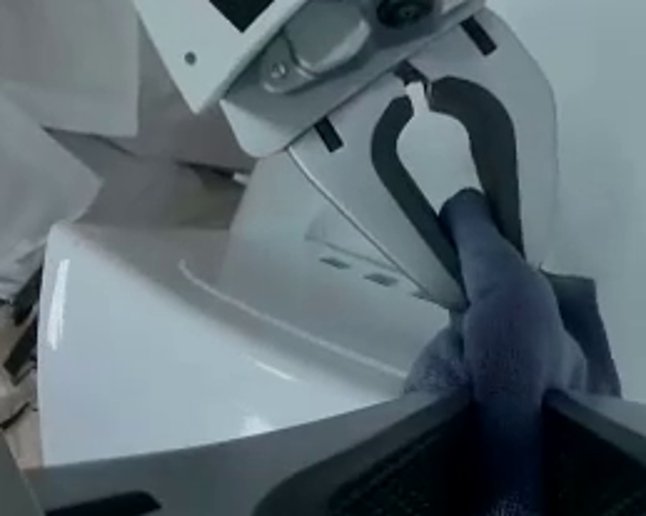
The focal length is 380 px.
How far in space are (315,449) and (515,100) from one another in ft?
0.411

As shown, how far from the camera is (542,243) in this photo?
0.445 feet

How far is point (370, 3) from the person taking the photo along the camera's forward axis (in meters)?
0.101

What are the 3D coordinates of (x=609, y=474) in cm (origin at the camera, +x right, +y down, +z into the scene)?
(5.4, 5.0, 5.9)

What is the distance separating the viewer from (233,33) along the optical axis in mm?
110

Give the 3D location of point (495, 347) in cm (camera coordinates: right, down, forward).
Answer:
(4.8, 2.8, 10.3)

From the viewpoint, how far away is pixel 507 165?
0.430 ft

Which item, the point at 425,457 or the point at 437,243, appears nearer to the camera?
the point at 425,457

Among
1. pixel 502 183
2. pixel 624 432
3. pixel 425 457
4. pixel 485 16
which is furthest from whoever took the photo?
pixel 502 183

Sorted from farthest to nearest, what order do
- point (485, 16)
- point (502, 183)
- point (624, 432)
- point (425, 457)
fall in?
point (502, 183) > point (485, 16) > point (425, 457) > point (624, 432)

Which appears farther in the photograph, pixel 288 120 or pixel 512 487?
pixel 288 120

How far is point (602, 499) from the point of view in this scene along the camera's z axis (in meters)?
0.061

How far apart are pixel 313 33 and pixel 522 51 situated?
7.5 cm

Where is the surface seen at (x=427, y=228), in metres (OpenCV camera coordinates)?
(0.040, -0.011, 0.145)

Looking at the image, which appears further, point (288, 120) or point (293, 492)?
point (288, 120)

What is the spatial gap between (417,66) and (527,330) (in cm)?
9.8

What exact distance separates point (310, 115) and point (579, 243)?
0.961 ft

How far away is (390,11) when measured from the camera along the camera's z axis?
104 millimetres

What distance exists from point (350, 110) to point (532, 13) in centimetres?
31.3

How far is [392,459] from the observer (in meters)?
0.074

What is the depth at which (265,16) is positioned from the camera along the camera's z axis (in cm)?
10.6

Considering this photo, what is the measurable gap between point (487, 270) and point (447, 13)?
9.2 centimetres

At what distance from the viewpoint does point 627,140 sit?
26.5 cm
